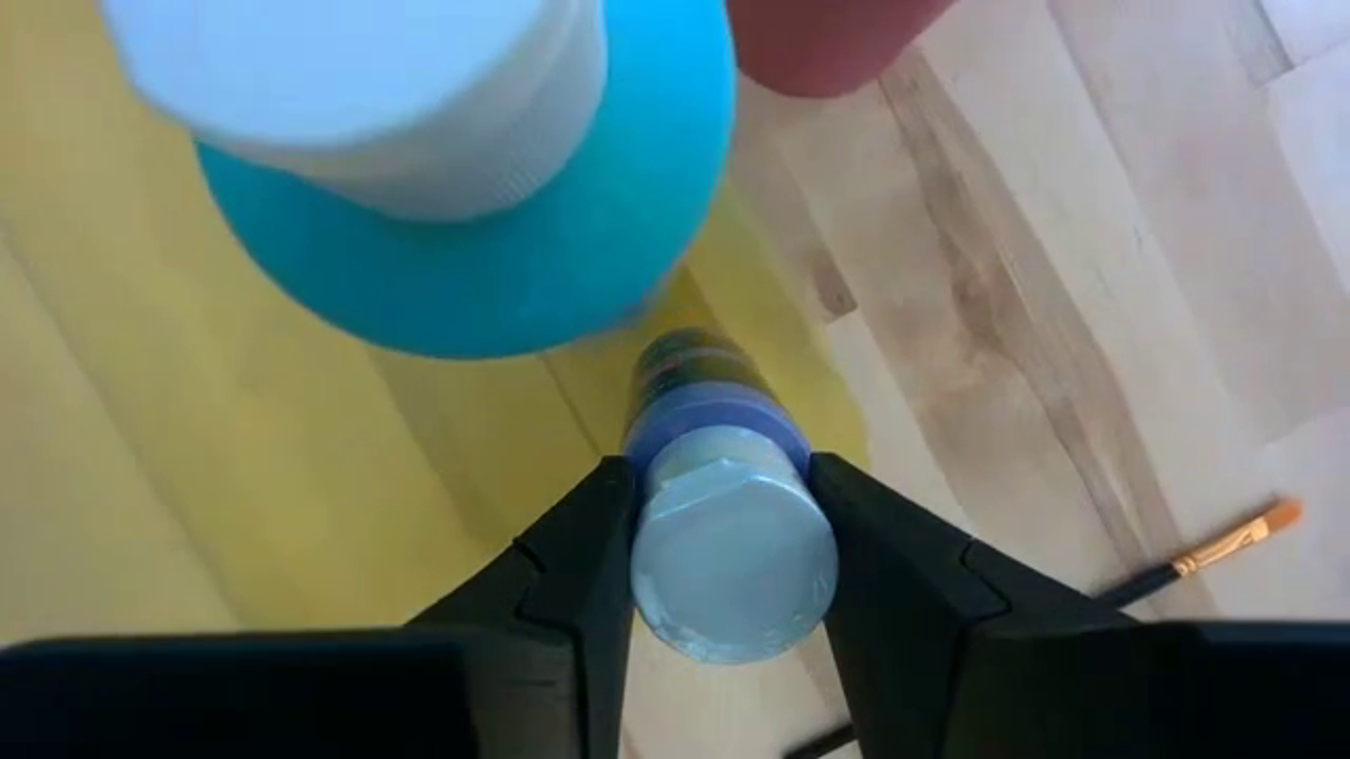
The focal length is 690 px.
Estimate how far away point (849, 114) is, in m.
0.196
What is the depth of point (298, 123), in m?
0.034
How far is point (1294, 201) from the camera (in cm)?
19.9
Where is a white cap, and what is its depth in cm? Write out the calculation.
Pixel: (733, 547)
Edges: (734, 426), (734, 663)
Size in the image = 663 - 426 = 237 px
True size ≈ 3.2 cm
Depth = focal length * true size / size in the image = 690 * 3.2 / 237 = 9.3 cm
